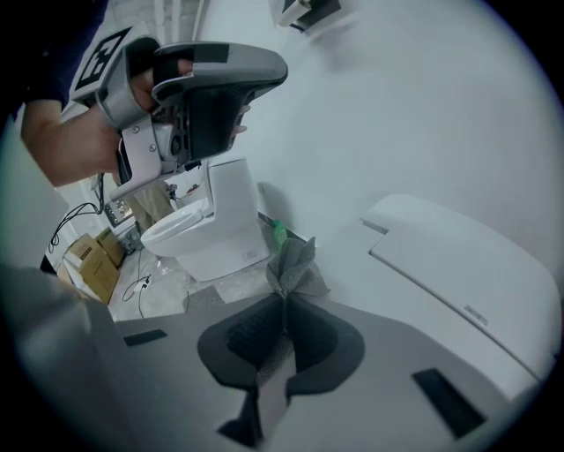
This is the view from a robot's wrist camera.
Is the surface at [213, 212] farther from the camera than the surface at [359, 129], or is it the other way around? the surface at [213, 212]
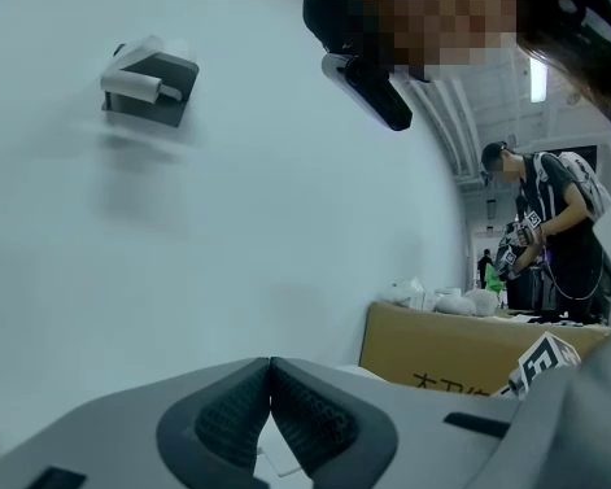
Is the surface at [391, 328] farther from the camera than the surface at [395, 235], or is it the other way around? the surface at [395, 235]
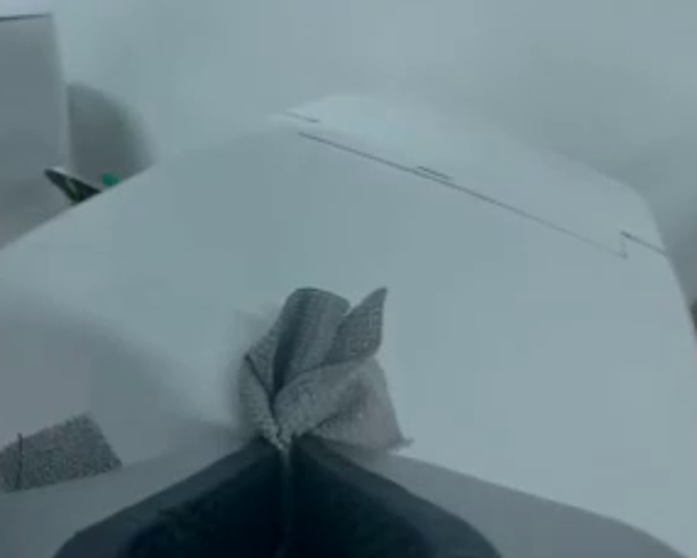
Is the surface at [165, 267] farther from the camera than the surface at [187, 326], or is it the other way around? the surface at [165, 267]
